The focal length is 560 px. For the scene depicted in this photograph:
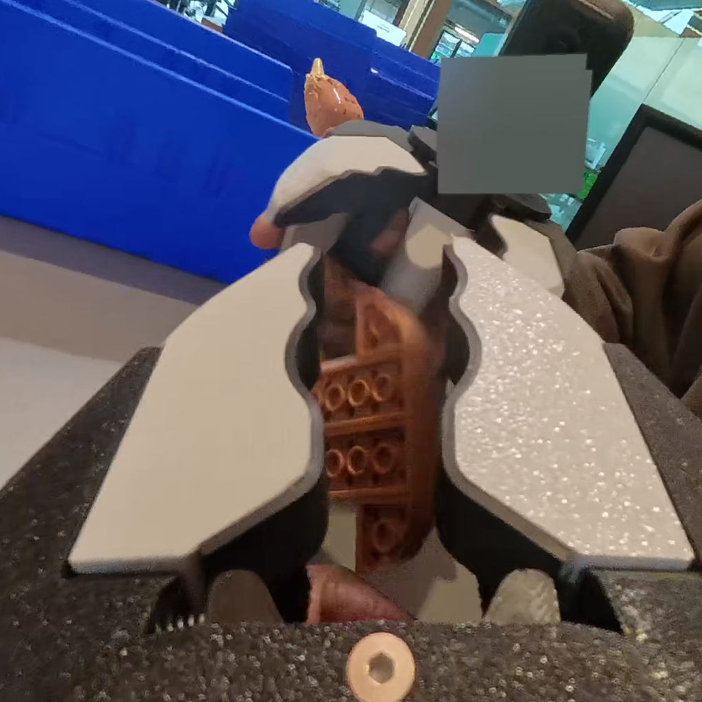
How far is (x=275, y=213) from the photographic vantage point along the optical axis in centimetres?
15.1

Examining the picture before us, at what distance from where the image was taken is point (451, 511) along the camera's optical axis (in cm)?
7.5

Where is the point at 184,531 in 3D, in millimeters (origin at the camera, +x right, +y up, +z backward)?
(-19, -20, -70)

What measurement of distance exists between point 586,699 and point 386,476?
0.078 m

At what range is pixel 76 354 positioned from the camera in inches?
9.20

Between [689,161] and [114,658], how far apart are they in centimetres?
100.4

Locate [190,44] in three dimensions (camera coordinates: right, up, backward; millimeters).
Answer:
(-121, 236, -410)

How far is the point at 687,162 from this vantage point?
2.704 feet

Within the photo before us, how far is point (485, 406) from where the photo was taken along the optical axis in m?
0.082

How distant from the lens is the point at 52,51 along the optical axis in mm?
233

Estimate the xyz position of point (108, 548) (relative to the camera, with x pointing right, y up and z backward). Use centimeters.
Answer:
(-2.7, -2.2, -6.9)

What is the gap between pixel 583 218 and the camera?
2.998ft

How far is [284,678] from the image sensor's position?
0.175ft

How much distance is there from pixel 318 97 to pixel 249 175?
290 millimetres

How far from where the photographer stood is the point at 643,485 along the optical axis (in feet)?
0.232
